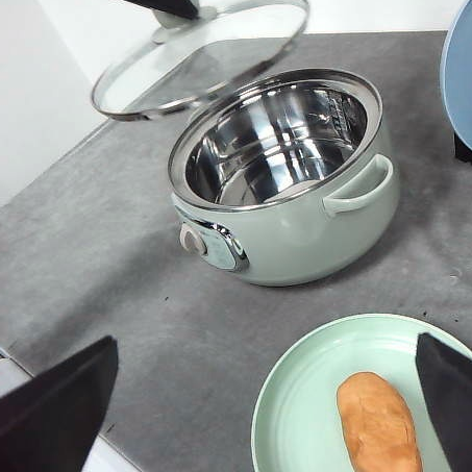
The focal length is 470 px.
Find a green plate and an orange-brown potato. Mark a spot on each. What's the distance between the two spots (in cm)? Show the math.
Green plate: pixel (298, 451), depth ≈ 39.3 cm
Orange-brown potato: pixel (377, 423), depth ≈ 34.1 cm
Gap in the image plane ≈ 6.9 cm
Depth gap = 39.3 − 34.1 = 5.2 cm
Total distance = √(gap in the image plane² + depth gap²) = √(6.9² + 5.2²) = 8.6 cm
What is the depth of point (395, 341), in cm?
42.6
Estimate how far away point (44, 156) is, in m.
1.559
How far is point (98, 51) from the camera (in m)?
1.433
